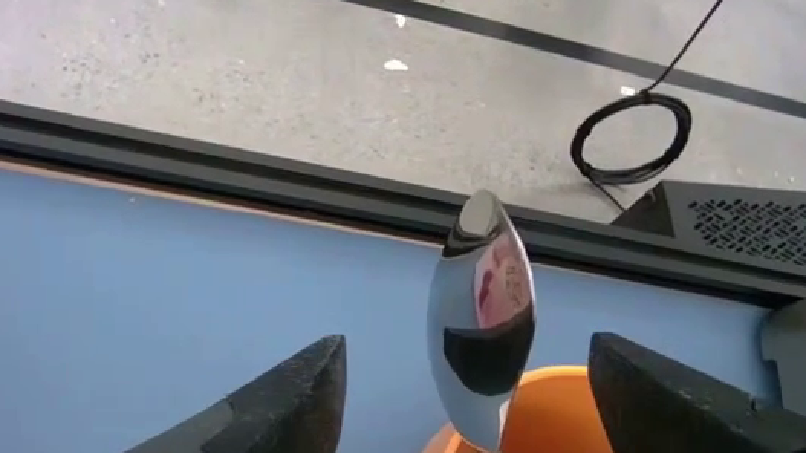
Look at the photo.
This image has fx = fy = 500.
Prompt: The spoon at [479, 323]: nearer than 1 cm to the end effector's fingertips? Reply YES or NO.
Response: NO.

